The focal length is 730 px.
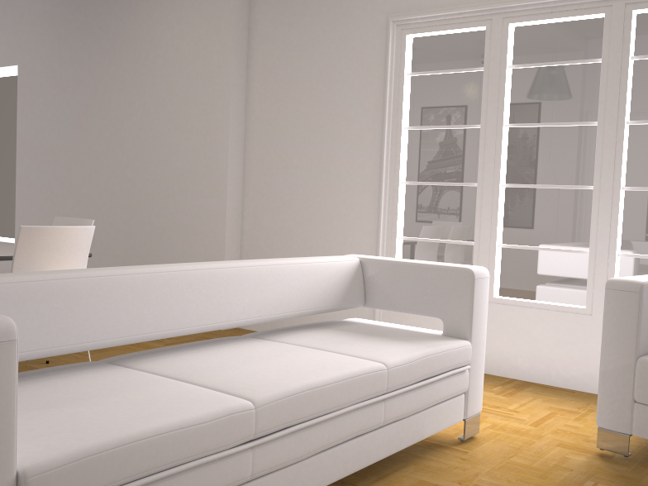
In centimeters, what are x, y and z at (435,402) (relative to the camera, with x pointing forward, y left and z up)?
(320, -49, -70)

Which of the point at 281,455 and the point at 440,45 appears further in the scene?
the point at 440,45

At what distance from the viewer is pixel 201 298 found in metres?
2.90

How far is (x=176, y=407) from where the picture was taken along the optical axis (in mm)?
2120

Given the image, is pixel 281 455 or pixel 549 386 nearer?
pixel 281 455

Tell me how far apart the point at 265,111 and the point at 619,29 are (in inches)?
114

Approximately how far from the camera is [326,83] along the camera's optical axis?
579 cm

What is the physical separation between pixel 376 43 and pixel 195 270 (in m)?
3.17

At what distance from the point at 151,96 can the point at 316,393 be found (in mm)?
4927

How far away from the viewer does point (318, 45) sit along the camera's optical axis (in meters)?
5.83

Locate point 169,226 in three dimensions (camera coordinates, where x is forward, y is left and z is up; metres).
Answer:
(6.67, 1.38, 0.15)

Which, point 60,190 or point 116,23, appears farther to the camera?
point 60,190

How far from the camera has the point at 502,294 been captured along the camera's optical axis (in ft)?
16.3

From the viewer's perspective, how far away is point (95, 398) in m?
2.18

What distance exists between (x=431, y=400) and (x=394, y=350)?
1.01 feet

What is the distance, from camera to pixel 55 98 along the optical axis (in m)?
7.69

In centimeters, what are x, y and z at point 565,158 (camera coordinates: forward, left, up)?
(468, -156, 55)

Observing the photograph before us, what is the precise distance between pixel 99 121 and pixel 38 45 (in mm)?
1350

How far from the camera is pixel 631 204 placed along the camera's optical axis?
4.44m

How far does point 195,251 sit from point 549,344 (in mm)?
3182

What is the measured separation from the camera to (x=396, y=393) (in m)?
2.90

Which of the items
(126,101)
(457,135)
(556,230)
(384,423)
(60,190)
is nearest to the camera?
(384,423)

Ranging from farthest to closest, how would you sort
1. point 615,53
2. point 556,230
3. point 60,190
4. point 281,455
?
point 60,190, point 556,230, point 615,53, point 281,455
